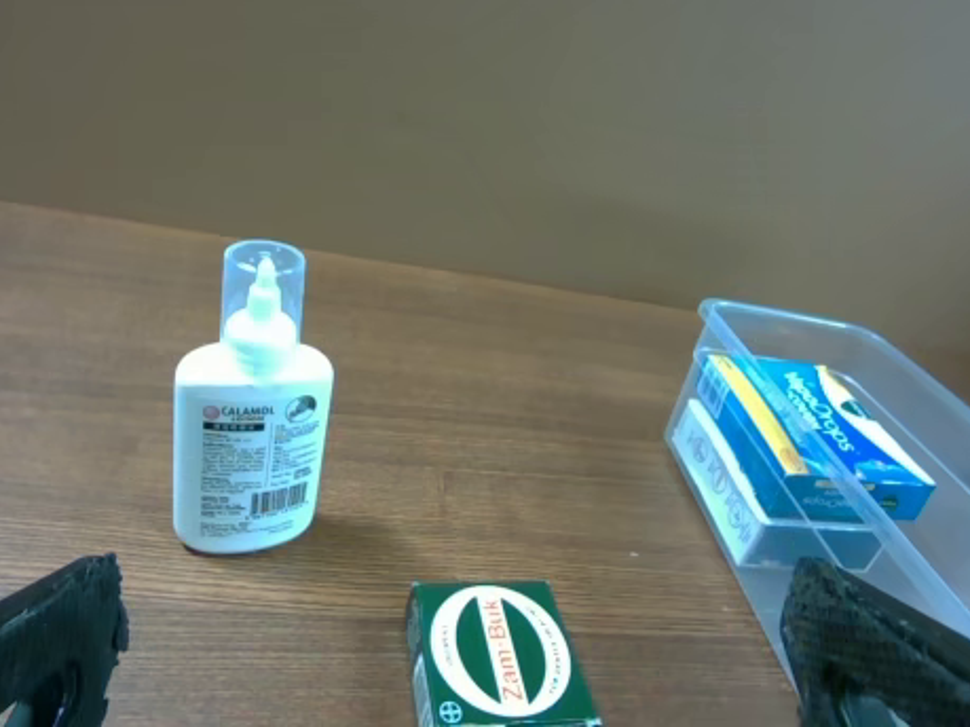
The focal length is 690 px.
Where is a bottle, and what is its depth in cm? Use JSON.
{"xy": [252, 379], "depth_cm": 26.2}
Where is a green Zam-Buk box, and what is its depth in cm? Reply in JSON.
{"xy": [491, 654], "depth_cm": 26.2}
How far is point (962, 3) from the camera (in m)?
0.552
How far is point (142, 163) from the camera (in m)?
0.560
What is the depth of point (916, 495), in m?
0.345
